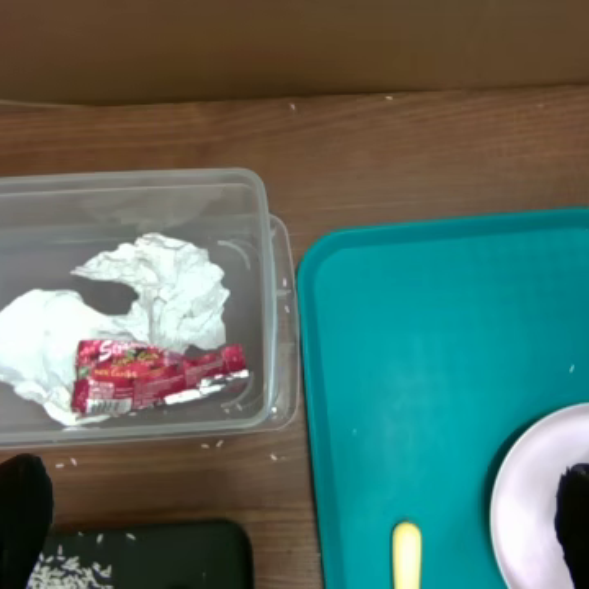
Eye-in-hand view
In the left-right direction, the red snack wrapper is displaced from the claw by 135 mm to the left.
Laterally, the teal tray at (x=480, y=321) lies away from the gripper tips by 150 mm to the right.
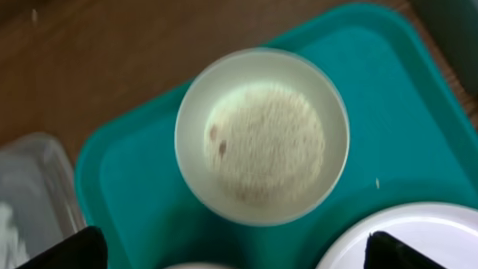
In the left-right direction, the white bowl at (x=261, y=64) is displaced from the claw by 17 mm to the right.
Laterally, the teal tray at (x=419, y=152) lies away from the gripper tips by 143 mm to the right.
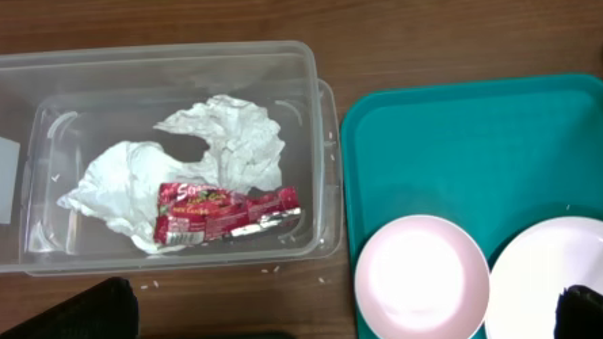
In the left-right direction, the teal tray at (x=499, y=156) is displaced from the claw by 158 mm to the right.
Laterally, the red snack wrapper lies away from the gripper tips by 137 mm to the left.
